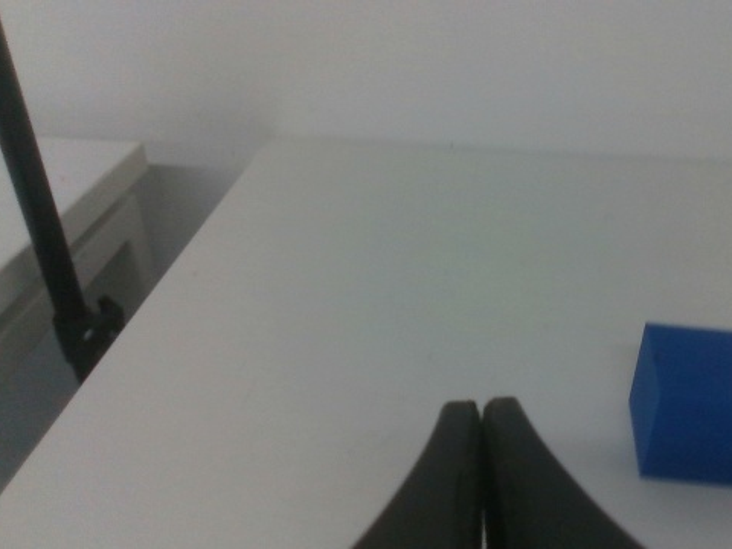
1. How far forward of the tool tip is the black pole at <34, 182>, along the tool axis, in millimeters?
288 mm
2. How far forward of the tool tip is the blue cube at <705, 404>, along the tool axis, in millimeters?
143 mm
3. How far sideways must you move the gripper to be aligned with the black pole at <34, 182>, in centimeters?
24.9 cm to the left
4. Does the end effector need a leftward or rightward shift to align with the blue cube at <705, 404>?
right
